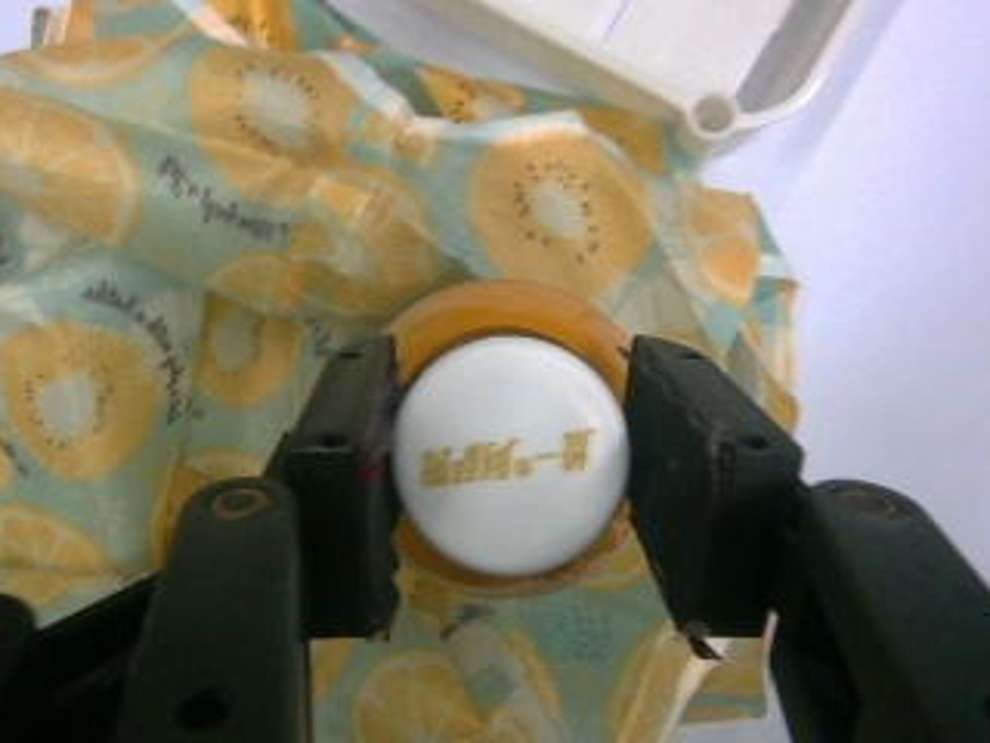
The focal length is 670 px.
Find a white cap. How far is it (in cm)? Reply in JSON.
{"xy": [512, 441], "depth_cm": 9.5}
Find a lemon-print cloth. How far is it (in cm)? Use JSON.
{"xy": [159, 208], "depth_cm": 17.3}
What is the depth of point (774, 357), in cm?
23.3
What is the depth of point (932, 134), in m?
0.24
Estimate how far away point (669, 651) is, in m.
0.19
